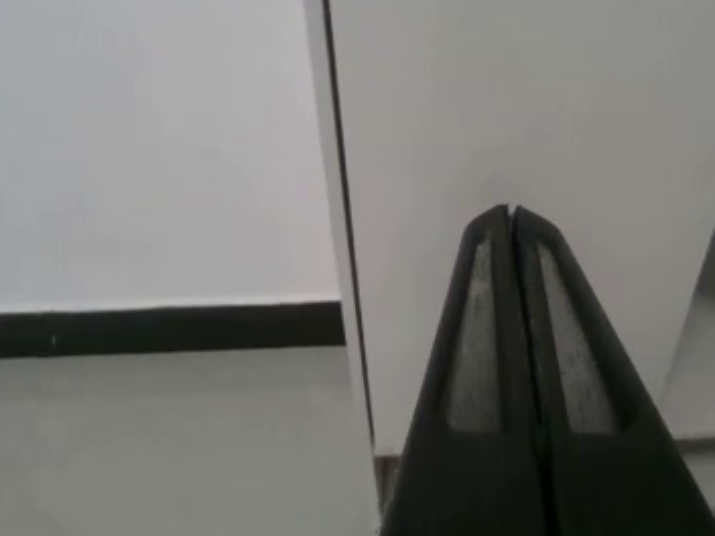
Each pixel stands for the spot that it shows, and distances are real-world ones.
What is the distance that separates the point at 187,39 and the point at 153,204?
0.201 metres

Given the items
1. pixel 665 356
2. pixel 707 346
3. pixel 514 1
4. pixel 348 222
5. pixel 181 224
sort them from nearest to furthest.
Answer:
1. pixel 514 1
2. pixel 348 222
3. pixel 665 356
4. pixel 707 346
5. pixel 181 224

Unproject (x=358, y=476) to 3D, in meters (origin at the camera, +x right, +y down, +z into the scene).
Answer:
(0.004, 0.231, 0.747)

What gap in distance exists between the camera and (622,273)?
0.437m

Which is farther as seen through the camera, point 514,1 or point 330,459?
point 330,459

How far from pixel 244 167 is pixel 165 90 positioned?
109mm

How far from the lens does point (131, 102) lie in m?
0.700

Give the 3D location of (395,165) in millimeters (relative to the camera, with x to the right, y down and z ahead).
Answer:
(23, -59, 382)

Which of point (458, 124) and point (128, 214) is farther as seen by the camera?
point (128, 214)

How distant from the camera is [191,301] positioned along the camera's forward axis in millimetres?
863

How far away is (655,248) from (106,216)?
0.602m

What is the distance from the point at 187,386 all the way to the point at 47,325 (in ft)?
0.622

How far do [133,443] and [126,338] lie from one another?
143mm

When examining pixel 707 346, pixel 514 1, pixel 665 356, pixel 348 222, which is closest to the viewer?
pixel 514 1

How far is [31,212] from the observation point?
791 mm

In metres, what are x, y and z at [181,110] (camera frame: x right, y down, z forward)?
(-0.174, -0.160, 0.702)

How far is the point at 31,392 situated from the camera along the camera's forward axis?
0.876 m

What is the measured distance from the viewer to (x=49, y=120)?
71.9 cm

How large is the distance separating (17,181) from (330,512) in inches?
19.15

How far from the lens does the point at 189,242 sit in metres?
0.807

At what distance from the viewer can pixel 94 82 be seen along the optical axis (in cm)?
69.0

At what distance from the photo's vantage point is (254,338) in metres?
0.881
